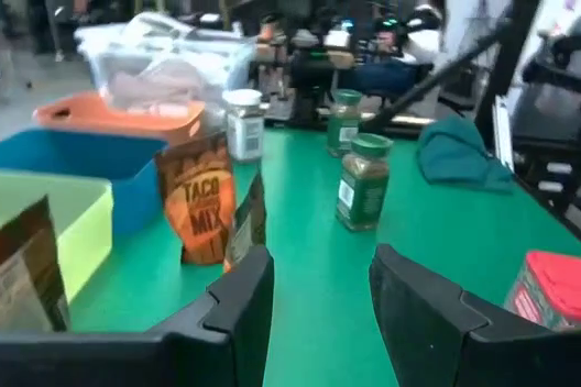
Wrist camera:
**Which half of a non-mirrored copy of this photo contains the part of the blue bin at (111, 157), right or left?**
Left.

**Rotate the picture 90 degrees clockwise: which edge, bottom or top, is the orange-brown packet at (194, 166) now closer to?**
Top.

